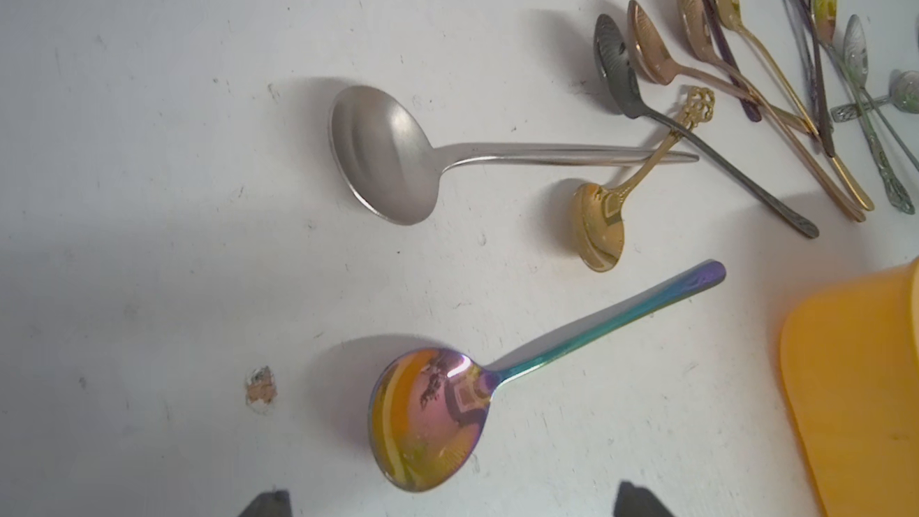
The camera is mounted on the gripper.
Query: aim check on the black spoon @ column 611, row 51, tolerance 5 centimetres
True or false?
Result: false
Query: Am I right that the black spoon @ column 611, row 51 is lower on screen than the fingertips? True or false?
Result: false
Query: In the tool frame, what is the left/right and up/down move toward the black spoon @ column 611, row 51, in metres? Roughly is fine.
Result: 0.10 metres to the right, then 0.06 metres up
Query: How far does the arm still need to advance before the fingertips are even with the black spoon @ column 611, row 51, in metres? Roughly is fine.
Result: 0.19 metres
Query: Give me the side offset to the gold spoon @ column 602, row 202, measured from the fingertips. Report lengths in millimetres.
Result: 81 millimetres to the right
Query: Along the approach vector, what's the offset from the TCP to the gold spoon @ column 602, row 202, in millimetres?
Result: 134 millimetres
